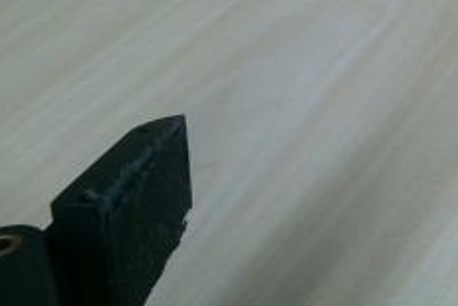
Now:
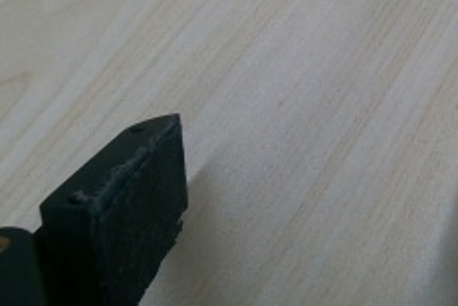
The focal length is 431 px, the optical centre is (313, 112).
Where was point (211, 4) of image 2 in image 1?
[336, 130]
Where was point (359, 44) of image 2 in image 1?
[434, 180]
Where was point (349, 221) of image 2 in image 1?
out of view
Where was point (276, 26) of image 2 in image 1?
[380, 156]
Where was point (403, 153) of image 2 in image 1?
[453, 266]
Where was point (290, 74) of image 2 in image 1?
[386, 195]
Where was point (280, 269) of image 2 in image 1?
out of view
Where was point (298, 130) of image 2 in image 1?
[388, 237]
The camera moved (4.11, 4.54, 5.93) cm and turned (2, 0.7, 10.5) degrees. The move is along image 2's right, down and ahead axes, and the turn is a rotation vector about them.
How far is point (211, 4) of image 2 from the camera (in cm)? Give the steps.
Match in image 1: (336, 130)
Lens distortion: small
With the camera's turn undone = (336, 130) rotated by (-2, -0.7, -10.5) degrees = (335, 141)
Disparity in y = 141 - 4 = 137 px
Pixels from centre = 141 - 112 = 29 px
Depth = (focal length * move down - pixels from centre * move ahead) / disparity = (431 * 4.54 - 29 * 5.93) / 137 = (1956.74 - 171.97) / 137 = 1784.77 / 137 = 13.0 cm
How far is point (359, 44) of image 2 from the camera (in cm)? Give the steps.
Match in image 1: (434, 180)
Lens distortion: small
With the camera's turn undone = (434, 180) rotated by (-2, -0.7, -10.5) degrees = (441, 172)
Disparity in y = 172 - 44 = 128 px
Pixels from centre = 172 - 112 = 60 px
Depth = (focal length * move down - pixels from centre * move ahead) / disparity = (431 * 4.54 - 60 * 5.93) / 128 = (1956.74 - 355.8) / 128 = 1600.94 / 128 = 12.5 cm
